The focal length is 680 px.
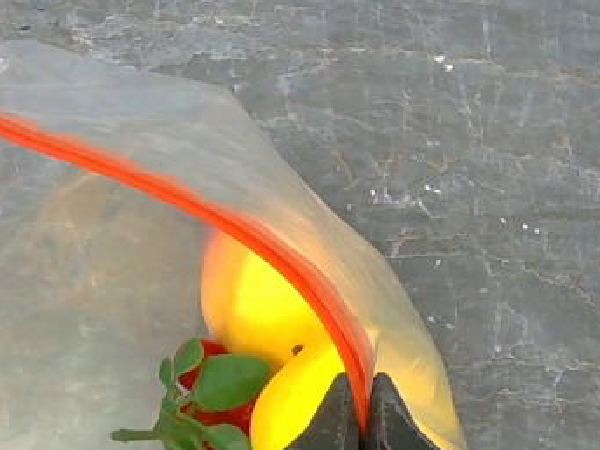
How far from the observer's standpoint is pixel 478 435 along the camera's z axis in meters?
0.353

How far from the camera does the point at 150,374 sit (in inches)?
14.15

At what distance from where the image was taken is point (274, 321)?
0.285 m

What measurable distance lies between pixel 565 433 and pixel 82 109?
317 mm

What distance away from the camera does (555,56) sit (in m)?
0.408

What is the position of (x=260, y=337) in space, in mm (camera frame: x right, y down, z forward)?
(-16, 48, 286)

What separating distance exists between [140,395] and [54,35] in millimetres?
204

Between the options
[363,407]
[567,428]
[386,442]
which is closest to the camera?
[386,442]

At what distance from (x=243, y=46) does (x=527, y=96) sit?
16.8cm

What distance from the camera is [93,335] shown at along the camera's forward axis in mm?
364

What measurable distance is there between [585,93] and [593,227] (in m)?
0.082

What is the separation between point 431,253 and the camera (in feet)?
1.238

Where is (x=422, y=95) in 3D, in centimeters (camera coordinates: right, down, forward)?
(7.2, -7.5, 40.0)

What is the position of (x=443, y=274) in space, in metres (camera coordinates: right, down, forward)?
(0.081, 0.028, 0.375)

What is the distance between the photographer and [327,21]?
410 mm

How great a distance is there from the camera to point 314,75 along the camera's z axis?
1.318 ft

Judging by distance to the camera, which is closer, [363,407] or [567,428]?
[363,407]

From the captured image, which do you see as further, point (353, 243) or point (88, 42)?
point (88, 42)

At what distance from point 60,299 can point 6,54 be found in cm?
13.9

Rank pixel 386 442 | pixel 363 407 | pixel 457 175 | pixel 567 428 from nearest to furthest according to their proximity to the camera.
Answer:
pixel 386 442 < pixel 363 407 < pixel 567 428 < pixel 457 175

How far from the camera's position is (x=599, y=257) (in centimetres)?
37.8

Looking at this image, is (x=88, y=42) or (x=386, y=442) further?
(x=88, y=42)

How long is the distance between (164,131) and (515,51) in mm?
209
